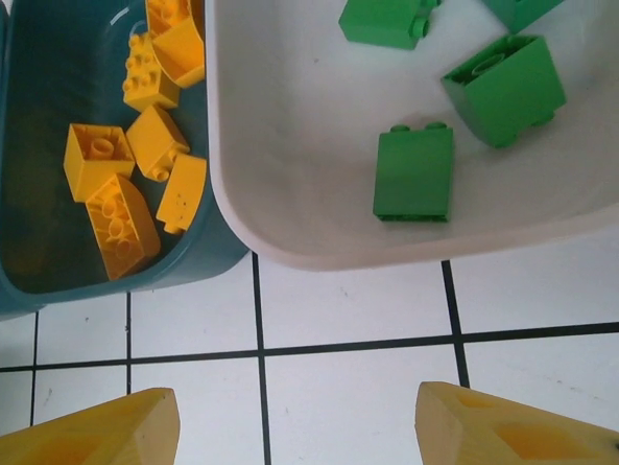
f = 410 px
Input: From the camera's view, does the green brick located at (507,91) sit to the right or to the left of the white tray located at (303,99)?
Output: right
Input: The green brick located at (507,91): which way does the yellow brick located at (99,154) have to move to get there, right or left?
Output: right
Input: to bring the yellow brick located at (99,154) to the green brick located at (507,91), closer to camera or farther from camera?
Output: closer
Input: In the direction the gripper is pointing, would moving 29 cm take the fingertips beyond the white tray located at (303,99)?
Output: yes
